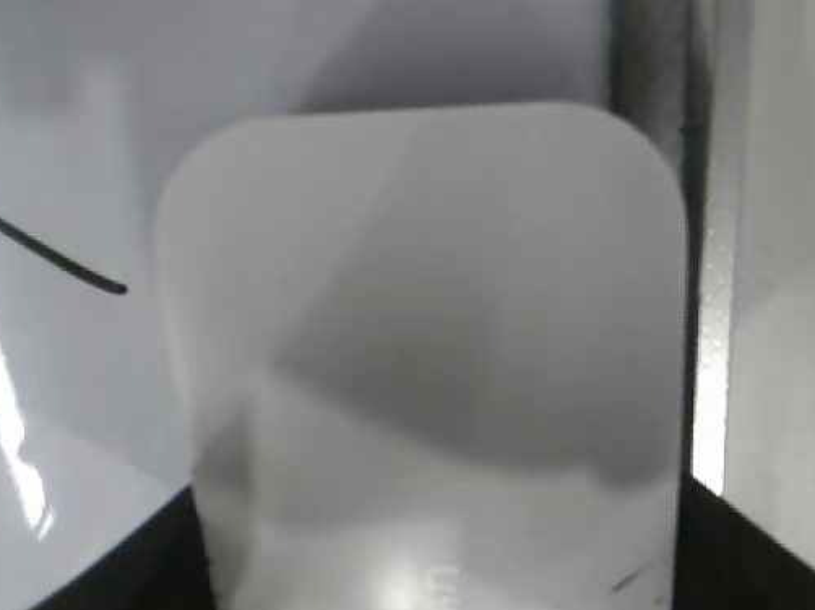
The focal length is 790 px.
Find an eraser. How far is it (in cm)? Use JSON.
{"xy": [429, 420], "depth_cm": 9.4}
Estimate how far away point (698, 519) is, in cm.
10.0
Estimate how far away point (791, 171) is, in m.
0.12
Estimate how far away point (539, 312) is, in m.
0.09
